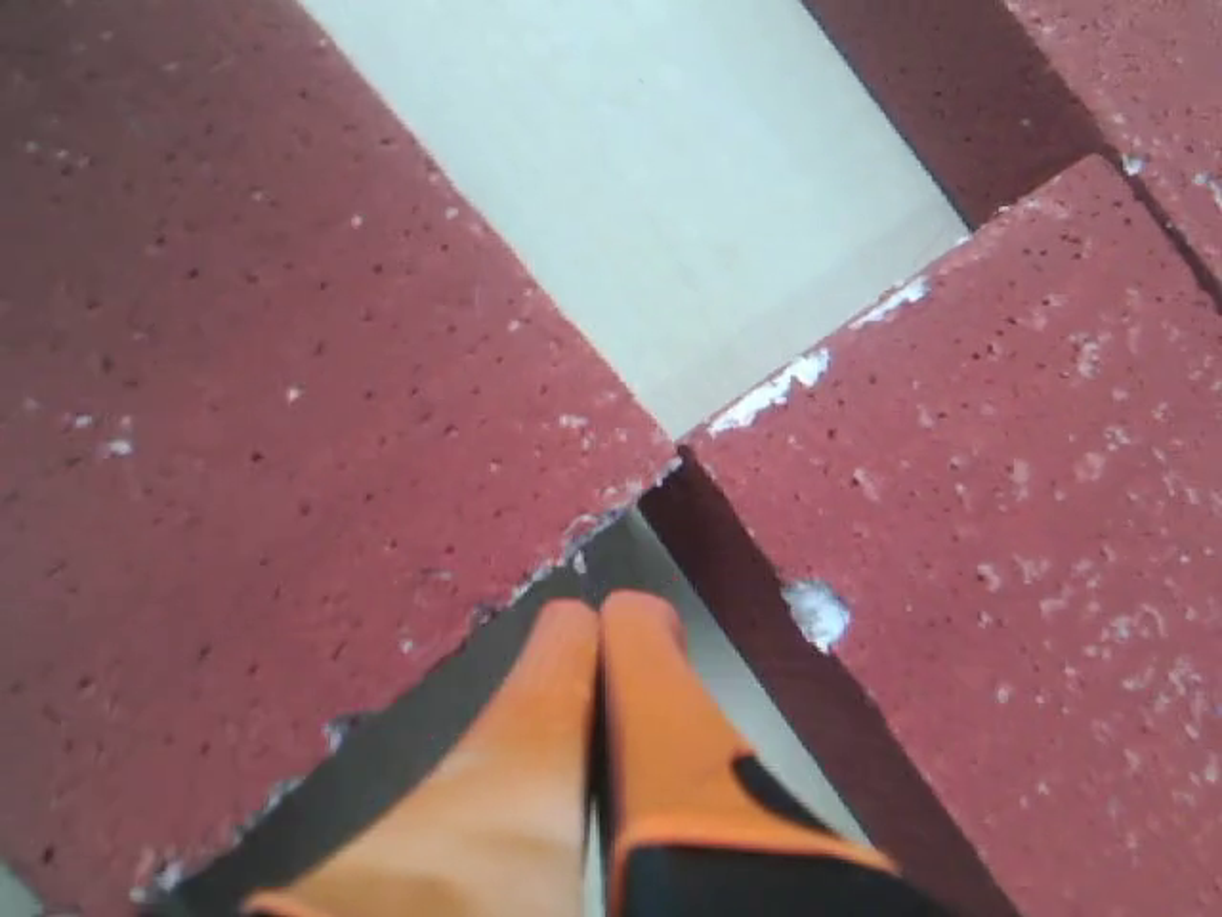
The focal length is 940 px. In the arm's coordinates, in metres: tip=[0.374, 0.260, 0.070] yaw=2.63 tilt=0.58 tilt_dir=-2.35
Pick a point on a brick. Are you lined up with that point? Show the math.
Brick: pixel (302, 425)
Where the gripper would land: (556, 651)
Gap right in the image ≈ -0.044 m
Gap up in the image ≈ 0.036 m
Image right, in the arm's axes = (cos(yaw), sin(yaw)) = (cos(2.63), sin(2.63)) = (-0.872, 0.490)
Image up, in the arm's axes = (-sin(yaw), cos(yaw)) = (-0.490, -0.872)
Move = gap right × image right + gap up × image up = -0.044 × (-0.872, 0.490) + 0.036 × (-0.490, -0.872) = (0.021, -0.053) m
Target = tip + move = (0.374, 0.260) + (0.021, -0.053) = (0.395, 0.207) m
Distance to move = √(0.021² + (-0.053)²) = 0.057 m
Lined up (within 0.02 m)? 0.057 ≥ 0.02, so no
